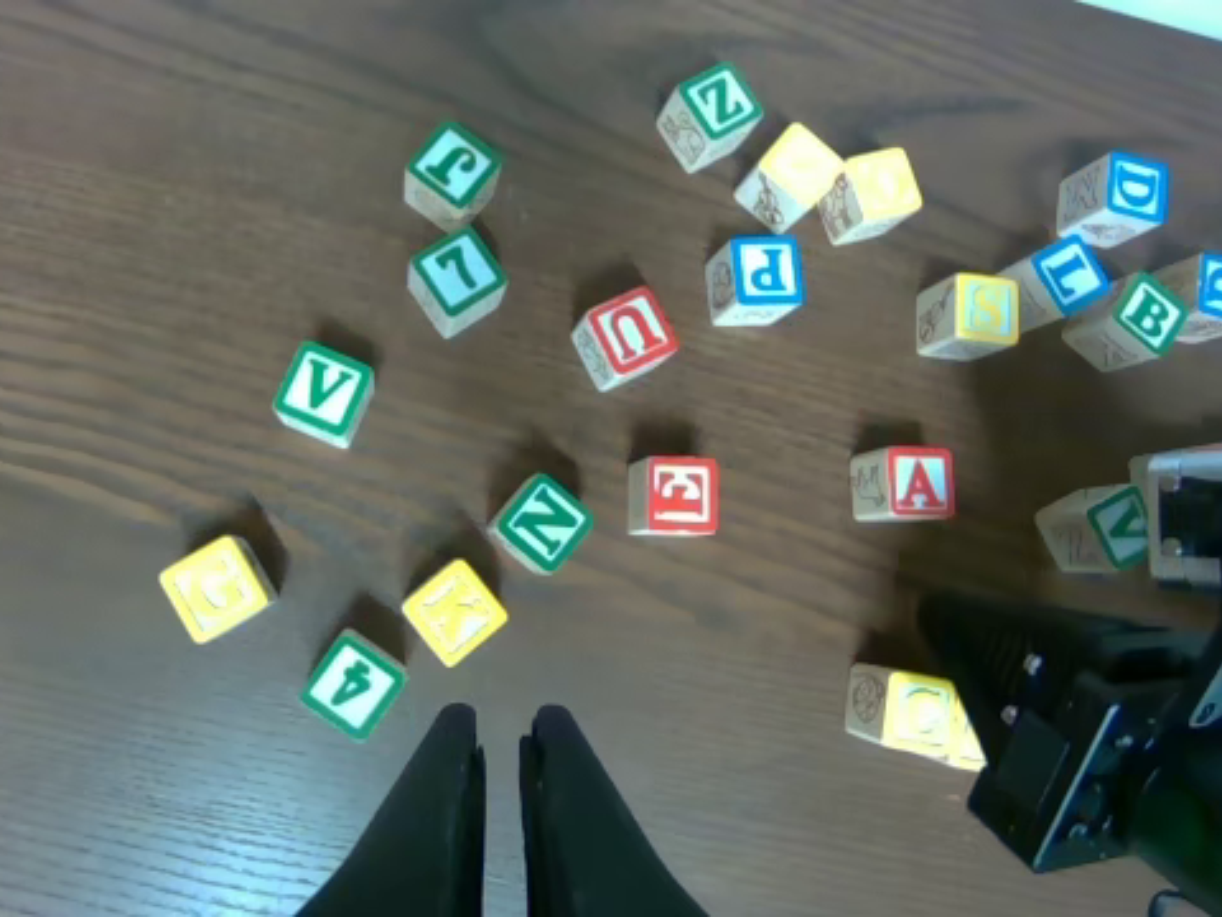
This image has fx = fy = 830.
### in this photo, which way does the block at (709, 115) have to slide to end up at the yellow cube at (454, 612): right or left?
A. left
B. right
A. left

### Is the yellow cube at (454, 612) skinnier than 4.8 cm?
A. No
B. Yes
B. Yes

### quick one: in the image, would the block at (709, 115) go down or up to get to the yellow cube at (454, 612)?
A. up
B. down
B. down

